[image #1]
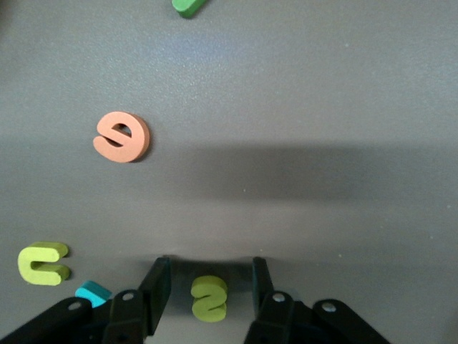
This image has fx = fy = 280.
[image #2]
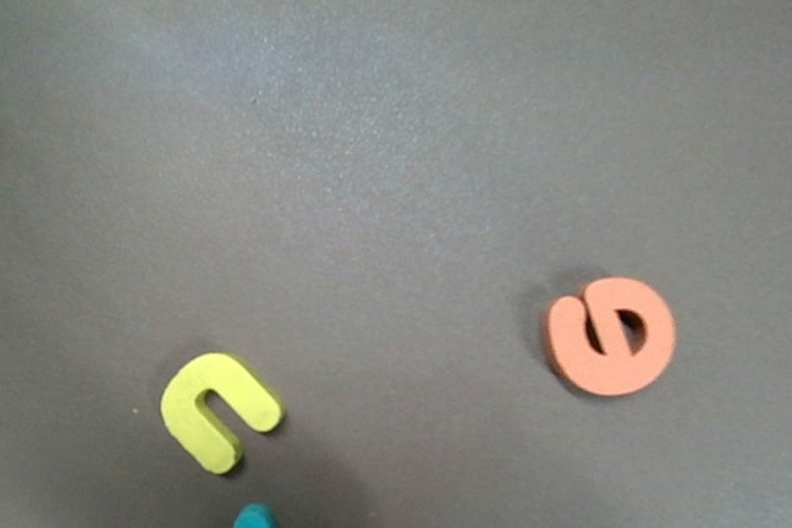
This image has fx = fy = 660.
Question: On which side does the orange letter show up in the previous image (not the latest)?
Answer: left

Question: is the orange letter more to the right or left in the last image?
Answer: right

